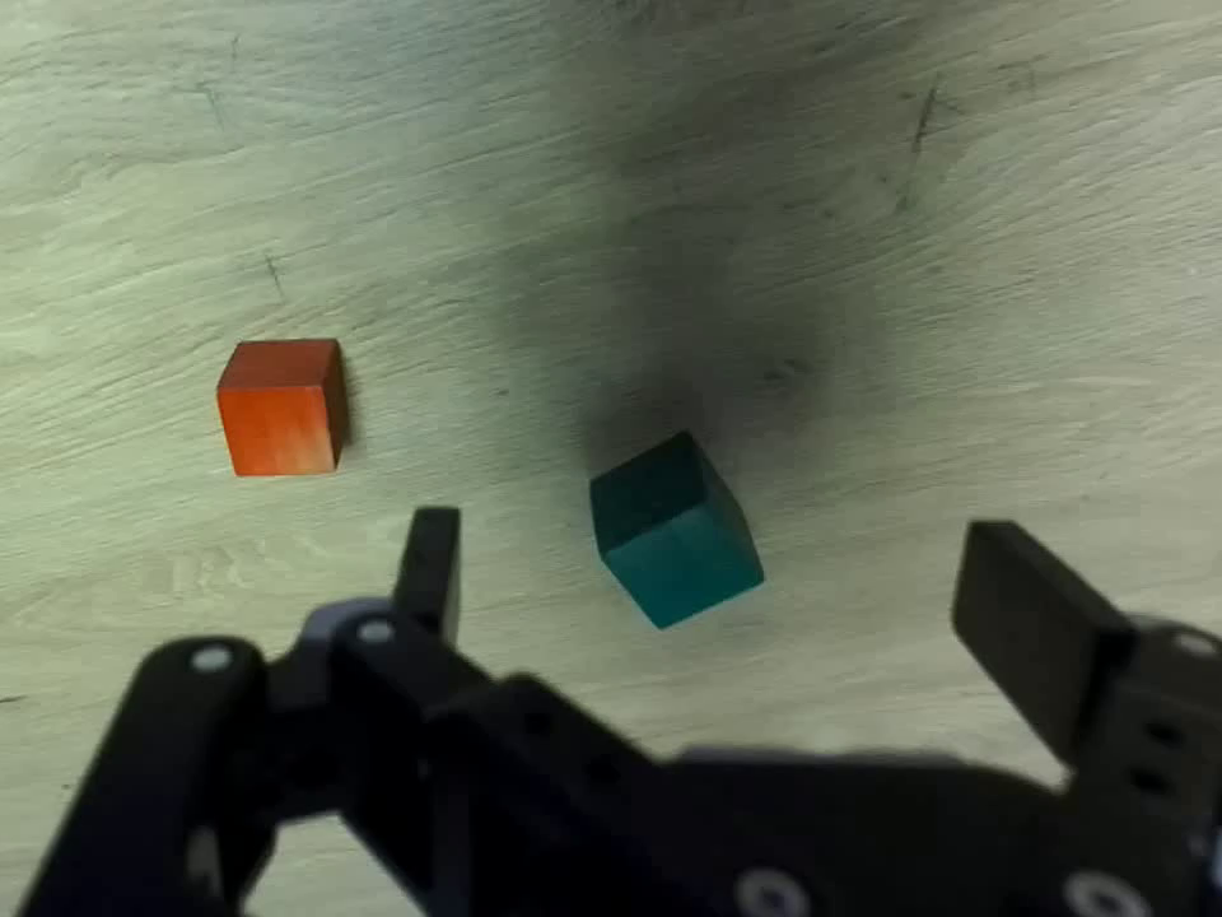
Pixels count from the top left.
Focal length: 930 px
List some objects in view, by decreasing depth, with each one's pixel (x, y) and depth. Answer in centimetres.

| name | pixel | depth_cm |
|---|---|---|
| teal cube | [668, 529] | 35.4 |
| orange cube | [283, 409] | 33.9 |

